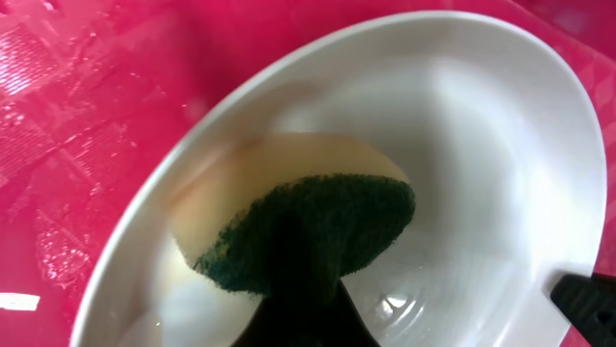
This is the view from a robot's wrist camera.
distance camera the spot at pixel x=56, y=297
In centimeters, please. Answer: It's roughly 7 cm from the lens.
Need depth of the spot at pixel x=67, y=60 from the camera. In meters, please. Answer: About 0.06 m.
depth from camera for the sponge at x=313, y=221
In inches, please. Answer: About 3 in from the camera.
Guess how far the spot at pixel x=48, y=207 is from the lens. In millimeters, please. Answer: Its depth is about 69 mm.
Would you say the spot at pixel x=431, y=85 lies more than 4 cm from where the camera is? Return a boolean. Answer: True
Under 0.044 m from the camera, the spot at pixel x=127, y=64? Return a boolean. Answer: False
